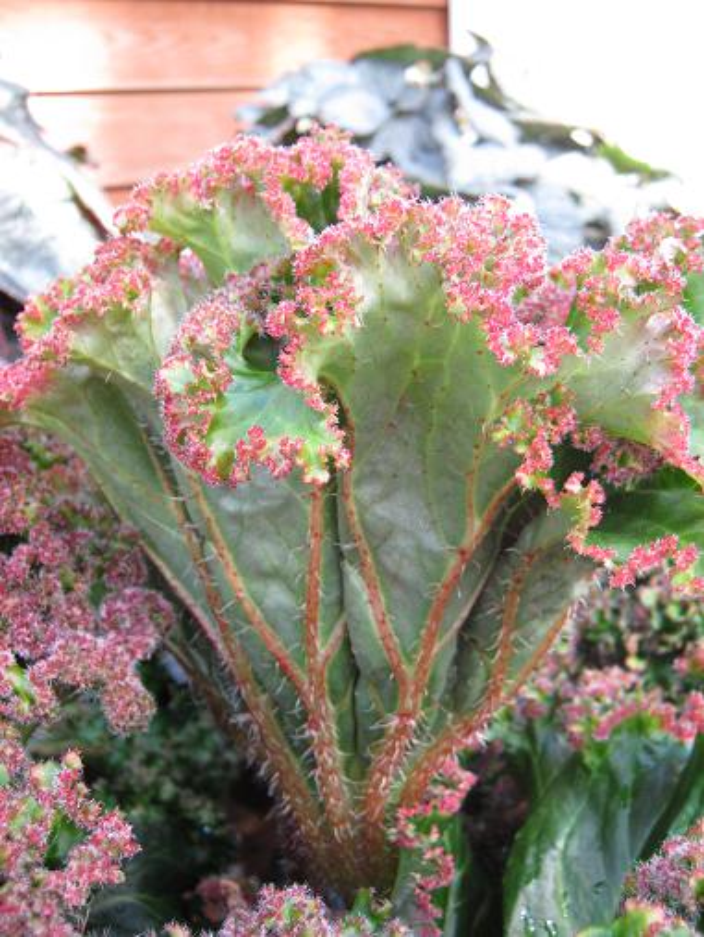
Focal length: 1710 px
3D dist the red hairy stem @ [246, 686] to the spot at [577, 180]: 31 cm
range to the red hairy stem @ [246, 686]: 50 cm
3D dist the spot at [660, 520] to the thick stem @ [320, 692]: 11 cm
